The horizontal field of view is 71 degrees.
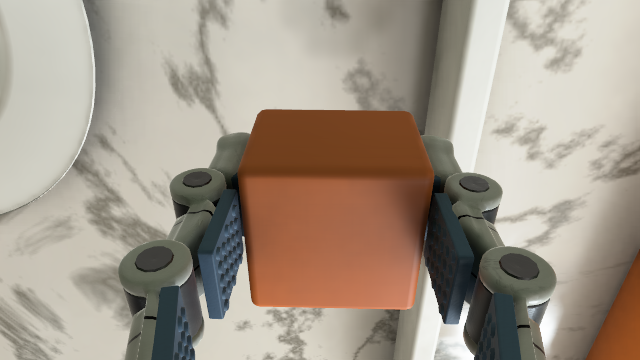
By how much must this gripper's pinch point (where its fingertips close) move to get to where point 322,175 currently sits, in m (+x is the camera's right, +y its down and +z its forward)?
(-0.004, -0.004, -0.029)

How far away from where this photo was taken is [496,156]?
0.28 metres

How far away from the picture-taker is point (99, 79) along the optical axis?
0.26 meters

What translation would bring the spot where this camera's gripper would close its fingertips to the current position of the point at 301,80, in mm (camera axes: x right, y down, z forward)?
(-15, -60, 117)

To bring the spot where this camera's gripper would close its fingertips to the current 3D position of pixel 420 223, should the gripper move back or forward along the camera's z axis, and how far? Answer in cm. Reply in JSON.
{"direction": "back", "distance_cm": 2.2}

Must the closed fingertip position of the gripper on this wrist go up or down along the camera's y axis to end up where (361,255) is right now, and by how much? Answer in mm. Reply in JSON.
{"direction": "down", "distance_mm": 18}

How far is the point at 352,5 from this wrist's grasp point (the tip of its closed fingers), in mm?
134

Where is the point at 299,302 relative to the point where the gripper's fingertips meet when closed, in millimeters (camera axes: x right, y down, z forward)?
(-10, 33, -6)

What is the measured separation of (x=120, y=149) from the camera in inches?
11.18

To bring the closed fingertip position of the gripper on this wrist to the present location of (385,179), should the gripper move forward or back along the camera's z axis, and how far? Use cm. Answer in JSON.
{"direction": "back", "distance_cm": 2.9}

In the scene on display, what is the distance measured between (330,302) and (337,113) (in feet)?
0.19

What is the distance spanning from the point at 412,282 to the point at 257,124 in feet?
0.21

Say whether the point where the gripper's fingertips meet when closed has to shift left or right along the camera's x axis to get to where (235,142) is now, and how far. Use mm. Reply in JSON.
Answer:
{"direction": "left", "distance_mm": 31}

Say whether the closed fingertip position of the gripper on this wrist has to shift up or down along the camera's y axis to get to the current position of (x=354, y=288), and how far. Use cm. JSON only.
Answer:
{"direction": "down", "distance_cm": 2.8}

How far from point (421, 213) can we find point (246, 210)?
4.5cm

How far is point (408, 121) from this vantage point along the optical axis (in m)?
0.14

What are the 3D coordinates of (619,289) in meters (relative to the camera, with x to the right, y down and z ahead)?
(0.223, 0.081, 0.334)

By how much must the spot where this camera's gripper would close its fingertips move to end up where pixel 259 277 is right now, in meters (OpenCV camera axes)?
(-0.022, 0.025, -0.011)

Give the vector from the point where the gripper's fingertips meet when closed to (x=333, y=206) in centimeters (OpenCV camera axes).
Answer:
(-0.1, 0.4, -2.4)

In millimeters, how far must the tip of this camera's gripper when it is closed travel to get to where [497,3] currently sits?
108
